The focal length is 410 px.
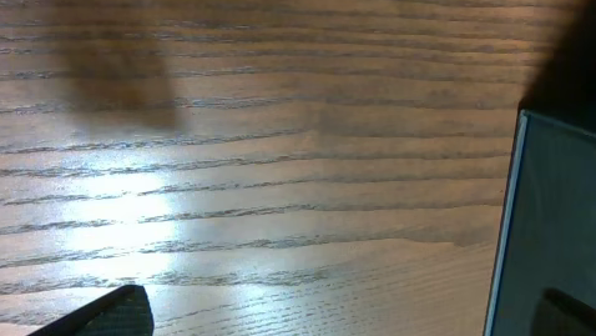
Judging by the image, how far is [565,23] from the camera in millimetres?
160

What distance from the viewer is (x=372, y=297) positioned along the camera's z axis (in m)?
0.19

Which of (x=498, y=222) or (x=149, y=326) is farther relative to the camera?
(x=498, y=222)

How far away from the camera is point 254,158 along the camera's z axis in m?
0.15

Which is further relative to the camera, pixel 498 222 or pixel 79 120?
pixel 498 222

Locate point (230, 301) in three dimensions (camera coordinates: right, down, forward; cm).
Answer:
(-2.8, 5.6, 17.3)

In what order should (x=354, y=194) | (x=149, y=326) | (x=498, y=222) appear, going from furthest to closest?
(x=498, y=222), (x=354, y=194), (x=149, y=326)

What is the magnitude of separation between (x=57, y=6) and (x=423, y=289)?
18.7 cm

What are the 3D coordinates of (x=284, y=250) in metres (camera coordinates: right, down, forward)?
(-0.005, 0.034, 0.170)

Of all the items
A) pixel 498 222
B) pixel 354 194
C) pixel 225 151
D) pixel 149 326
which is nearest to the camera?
pixel 149 326

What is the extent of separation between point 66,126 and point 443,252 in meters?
0.17

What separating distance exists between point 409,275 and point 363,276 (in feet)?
0.08

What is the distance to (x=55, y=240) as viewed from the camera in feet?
0.48

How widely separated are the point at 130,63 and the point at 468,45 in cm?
12.2

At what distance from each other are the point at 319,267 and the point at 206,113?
8.3 cm

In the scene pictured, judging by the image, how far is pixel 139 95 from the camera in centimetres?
13.3

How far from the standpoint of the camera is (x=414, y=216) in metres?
0.18

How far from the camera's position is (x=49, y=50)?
122 millimetres

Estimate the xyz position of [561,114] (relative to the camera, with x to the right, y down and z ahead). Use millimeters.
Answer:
(109, -22, 156)

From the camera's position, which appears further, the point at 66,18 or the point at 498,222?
the point at 498,222

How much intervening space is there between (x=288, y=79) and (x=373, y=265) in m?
0.10

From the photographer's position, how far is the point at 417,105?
0.16 m

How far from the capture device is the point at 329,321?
192mm
